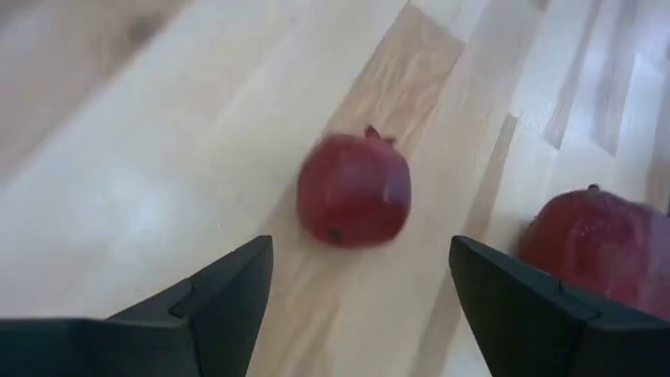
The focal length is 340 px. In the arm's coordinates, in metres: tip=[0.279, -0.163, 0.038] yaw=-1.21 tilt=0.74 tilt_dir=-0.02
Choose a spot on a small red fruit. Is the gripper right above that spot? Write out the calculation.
Small red fruit: at (354, 186)
Spot straight below the gripper: (326, 266)
Error right in the image ~ -0.005 m (measured in the arm's xy plane; from this camera angle, the point appears right of the landing spot)
Error up in the image ~ 0.022 m
Image right, in the arm's axes = (cos(yaw), sin(yaw)) = (cos(-1.21), sin(-1.21)) = (0.353, -0.936)
Image up, in the arm's axes = (-sin(yaw), cos(yaw)) = (0.936, 0.353)
Move = error right * image right + error up * image up = -0.005 * (0.353, -0.936) + 0.022 * (0.936, 0.353) = (0.019, 0.012) m
Target = tip + move = (0.279, -0.163) + (0.019, 0.012) = (0.298, -0.151) m
Length of the move = sqrt(0.019**2 + 0.012**2) = 0.022 m
Lined up (within 0.02 m)? 0.022 >= 0.02, so no
